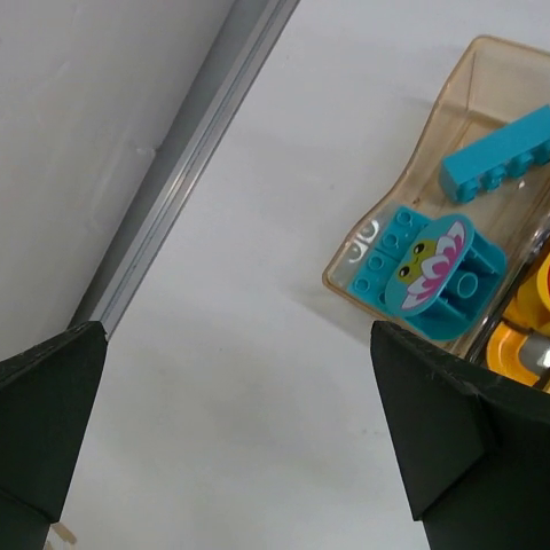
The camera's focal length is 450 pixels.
Q1. When handing tools across in bottom-to-top image order, which of the printed round tile at (x=433, y=273) or the metal rail at (x=180, y=190) passes over first?
A1. the printed round tile

Q2. If a sonar at the camera pinged, whose echo would come back first, the metal rail at (x=180, y=190) or the printed round tile at (x=433, y=273)?
A2. the printed round tile

Q3. Treating the picture as a map oriented with north at the top, which is further south: the metal rail at (x=180, y=190) or the printed round tile at (x=433, y=273)?
A3. the printed round tile

Q4. If a line-scan sensor read this frame column by column starting from the left edge, which would it capture first, the metal rail at (x=180, y=190) or the printed round tile at (x=433, y=273)?
A4. the metal rail

Q5. If a cursor moved straight across the picture from right to left, would it pass the metal rail at (x=180, y=190) before the cyan brick at (x=502, y=149)?
A5. no

Q6. If the gripper swept sideways toward the printed round tile at (x=433, y=273), which of its sides, left or right, would the gripper reach last, as seen from the camera?
A6. right

